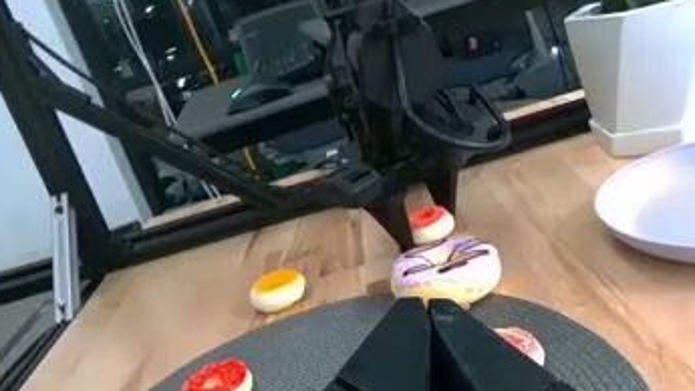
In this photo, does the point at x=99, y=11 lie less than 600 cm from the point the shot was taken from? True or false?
true
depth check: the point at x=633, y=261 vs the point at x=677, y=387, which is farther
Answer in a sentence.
Ranking the point at x=633, y=261 and the point at x=677, y=387 by depth, the farther comes out as the point at x=633, y=261.
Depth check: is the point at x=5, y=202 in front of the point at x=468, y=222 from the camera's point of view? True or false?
false
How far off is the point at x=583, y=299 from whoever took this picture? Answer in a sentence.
In camera coordinates, the point at x=583, y=299 has a depth of 43.1 cm.
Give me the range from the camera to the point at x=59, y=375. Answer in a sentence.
The camera sees the point at x=59, y=375 at a depth of 57.1 cm.
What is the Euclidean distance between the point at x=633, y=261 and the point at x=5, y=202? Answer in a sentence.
In the real scene, the point at x=633, y=261 and the point at x=5, y=202 are separated by 316.9 cm, point to point.
